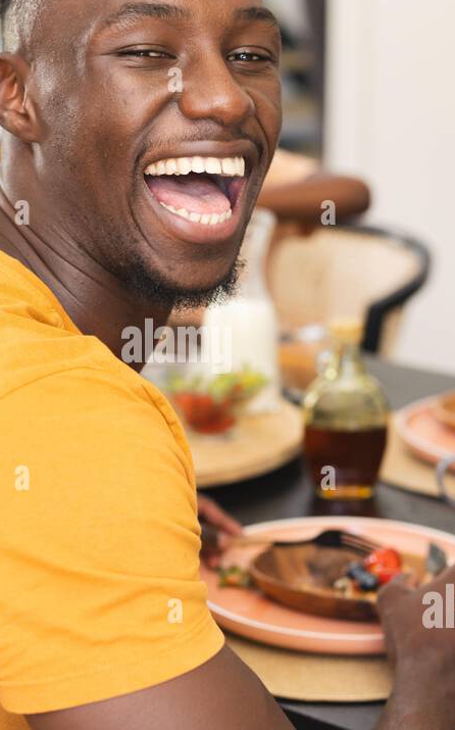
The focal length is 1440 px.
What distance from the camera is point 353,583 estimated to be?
1.24 metres

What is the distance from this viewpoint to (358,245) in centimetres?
253

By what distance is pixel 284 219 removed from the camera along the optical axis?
2.40 metres

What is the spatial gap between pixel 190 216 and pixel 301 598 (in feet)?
1.20

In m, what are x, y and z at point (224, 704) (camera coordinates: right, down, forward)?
(0.00, 0.19, 0.80)

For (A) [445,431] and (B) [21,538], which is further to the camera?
(A) [445,431]

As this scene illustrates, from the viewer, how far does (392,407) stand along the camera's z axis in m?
1.81

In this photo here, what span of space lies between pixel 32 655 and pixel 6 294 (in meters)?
0.27

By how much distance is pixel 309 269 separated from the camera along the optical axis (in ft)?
8.47

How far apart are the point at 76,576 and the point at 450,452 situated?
0.88 meters

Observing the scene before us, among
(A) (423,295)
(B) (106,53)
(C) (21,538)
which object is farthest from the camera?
(A) (423,295)

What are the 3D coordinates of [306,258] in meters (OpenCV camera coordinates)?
(0.14, -0.19, 2.58)

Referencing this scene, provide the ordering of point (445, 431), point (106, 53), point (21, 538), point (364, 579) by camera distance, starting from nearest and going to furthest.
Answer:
point (21, 538), point (106, 53), point (364, 579), point (445, 431)

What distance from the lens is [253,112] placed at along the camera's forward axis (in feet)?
3.38

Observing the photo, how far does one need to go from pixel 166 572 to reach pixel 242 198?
0.35 m

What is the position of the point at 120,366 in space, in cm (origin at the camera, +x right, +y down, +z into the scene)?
(-7, 0, 89)

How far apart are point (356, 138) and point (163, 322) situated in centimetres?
285

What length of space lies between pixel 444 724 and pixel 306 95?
22.5 feet

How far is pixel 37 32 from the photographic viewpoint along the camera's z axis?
1.03 meters

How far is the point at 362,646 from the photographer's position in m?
1.16

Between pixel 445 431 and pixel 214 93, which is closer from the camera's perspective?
pixel 214 93

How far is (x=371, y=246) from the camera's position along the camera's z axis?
2.51 meters

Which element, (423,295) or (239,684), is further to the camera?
(423,295)
